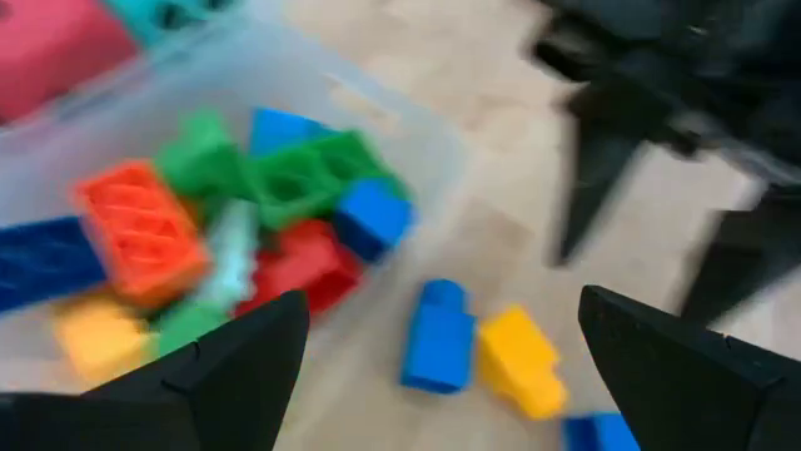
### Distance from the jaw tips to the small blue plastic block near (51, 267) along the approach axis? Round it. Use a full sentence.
Ignoring sideways offset, the small blue plastic block near (51, 267) is ahead of the fingertips along the approach axis by 5 cm.

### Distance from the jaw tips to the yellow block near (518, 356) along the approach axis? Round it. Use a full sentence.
Ignoring sideways offset, the yellow block near (518, 356) is ahead of the fingertips along the approach axis by 8 cm.

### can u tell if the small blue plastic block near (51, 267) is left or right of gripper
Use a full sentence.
In this image, the small blue plastic block near (51, 267) sits on the gripper's left.

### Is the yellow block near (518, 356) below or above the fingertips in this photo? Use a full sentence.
The yellow block near (518, 356) appears below the fingertips in the photo.

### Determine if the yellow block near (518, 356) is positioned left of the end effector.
no

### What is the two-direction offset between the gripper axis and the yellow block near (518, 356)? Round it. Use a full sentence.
The sideways and vertical offset from the gripper's axis to the yellow block near (518, 356) is 5 cm to the right and 8 cm down.

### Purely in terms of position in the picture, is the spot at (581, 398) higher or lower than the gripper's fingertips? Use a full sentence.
The spot at (581, 398) is lower in the picture.

